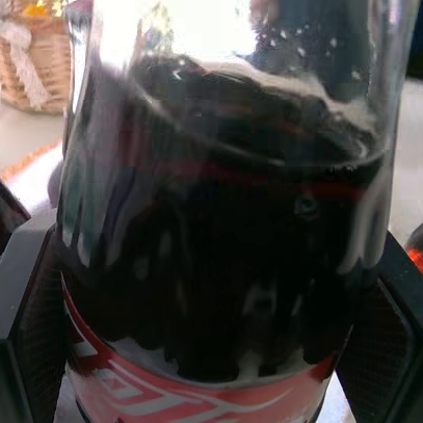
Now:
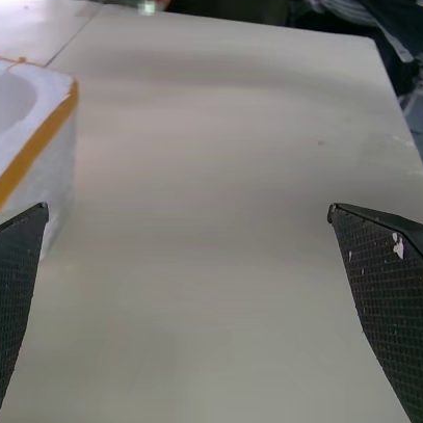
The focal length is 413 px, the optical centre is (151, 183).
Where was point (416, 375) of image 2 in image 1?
on the gripper
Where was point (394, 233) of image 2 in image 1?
on the gripper
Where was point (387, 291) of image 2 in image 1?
on the gripper
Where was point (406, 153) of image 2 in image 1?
out of view
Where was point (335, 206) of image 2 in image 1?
on the gripper
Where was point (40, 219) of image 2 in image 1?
on the gripper
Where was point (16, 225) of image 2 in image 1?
on the gripper
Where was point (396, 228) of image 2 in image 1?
on the gripper
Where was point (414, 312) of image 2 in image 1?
on the gripper
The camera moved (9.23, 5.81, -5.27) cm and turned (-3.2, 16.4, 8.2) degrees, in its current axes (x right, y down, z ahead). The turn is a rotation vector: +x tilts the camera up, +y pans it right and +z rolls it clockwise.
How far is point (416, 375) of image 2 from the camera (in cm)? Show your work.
In image 1: it moves with the camera, so can't triangulate
Depth by eye ≈ 7.0 cm
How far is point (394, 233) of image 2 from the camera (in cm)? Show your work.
In image 1: it moves with the camera, so can't triangulate
Depth by eye ≈ 7.7 cm
